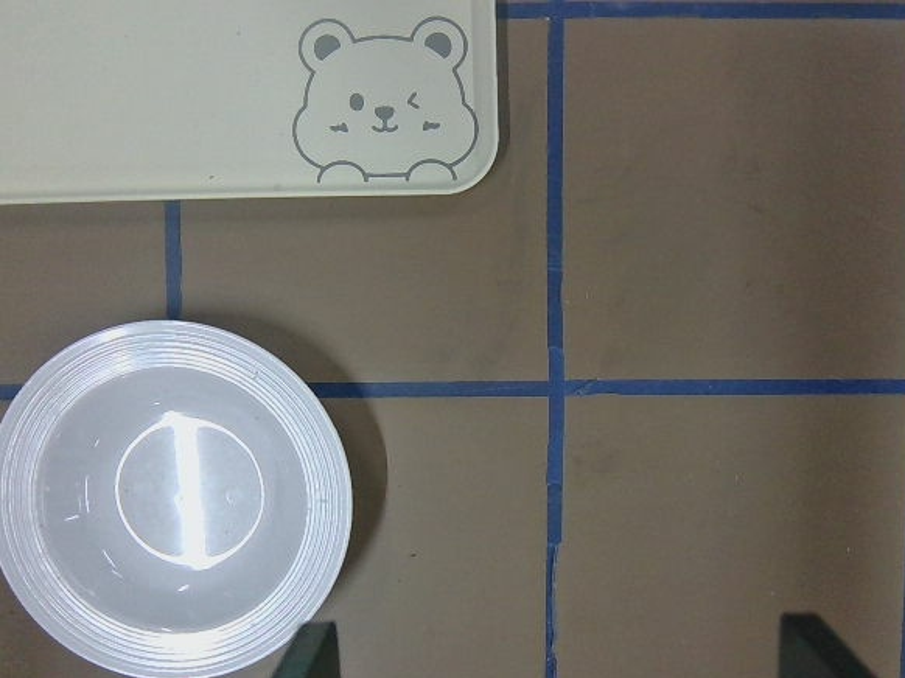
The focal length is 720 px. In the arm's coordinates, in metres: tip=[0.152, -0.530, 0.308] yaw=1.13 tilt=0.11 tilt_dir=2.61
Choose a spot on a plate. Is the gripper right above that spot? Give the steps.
Plate: at (178, 489)
Going straight down, the gripper lands at: (516, 462)
Error right in the picture ~ -0.220 m
Error up in the picture ~ -0.011 m
Picture right, in the arm's axes = (cos(yaw), sin(yaw)) = (cos(1.13), sin(1.13)) = (0.427, 0.904)
Picture up, in the arm's axes = (-sin(yaw), cos(yaw)) = (-0.904, 0.427)
Move = error right * picture right + error up * picture up = -0.220 * (0.427, 0.904) + (-0.011) * (-0.904, 0.427) = (-0.084, -0.204) m
Target = tip + move = (0.152, -0.530) + (-0.084, -0.204) = (0.068, -0.734) m
Length of the move = sqrt((-0.084)**2 + (-0.204)**2) = 0.221 m
Lined up (within 0.02 m)? 0.221 >= 0.02, so no
